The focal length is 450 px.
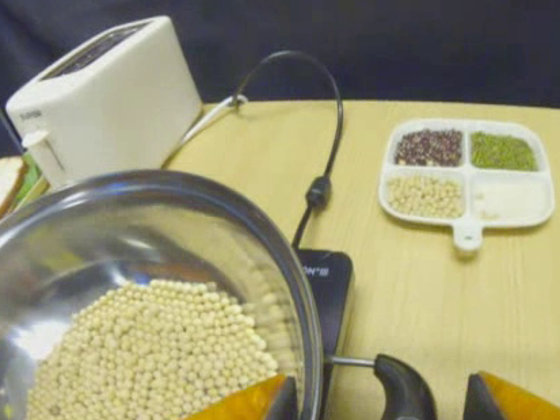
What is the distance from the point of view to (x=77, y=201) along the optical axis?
274 mm

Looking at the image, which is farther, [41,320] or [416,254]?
[416,254]

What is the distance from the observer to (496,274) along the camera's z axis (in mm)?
302

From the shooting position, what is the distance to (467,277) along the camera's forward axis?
30.8 cm

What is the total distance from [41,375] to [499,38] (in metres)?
0.644

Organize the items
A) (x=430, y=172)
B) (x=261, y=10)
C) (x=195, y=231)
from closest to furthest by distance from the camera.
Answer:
(x=195, y=231) → (x=430, y=172) → (x=261, y=10)

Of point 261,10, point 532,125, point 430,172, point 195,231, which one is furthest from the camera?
point 261,10

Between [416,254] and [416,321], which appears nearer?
[416,321]

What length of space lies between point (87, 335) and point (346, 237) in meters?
0.226

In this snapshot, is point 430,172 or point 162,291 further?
point 430,172

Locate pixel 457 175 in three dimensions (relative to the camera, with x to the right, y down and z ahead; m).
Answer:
(0.161, -0.037, 0.373)

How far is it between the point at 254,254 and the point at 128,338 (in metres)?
0.109

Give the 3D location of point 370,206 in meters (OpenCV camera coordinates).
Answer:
(0.082, -0.004, 0.388)

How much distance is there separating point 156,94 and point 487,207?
0.381 m

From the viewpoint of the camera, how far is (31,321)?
269mm

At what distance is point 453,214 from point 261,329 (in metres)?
0.204

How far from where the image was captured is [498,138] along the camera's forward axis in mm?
402

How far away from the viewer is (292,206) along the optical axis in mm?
407

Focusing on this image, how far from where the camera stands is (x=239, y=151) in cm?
49.7

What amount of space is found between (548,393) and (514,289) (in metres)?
0.097

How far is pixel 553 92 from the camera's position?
1.697 ft

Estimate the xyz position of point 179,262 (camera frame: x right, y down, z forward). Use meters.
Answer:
(-0.066, 0.037, 0.275)

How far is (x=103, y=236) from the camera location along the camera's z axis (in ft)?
0.925
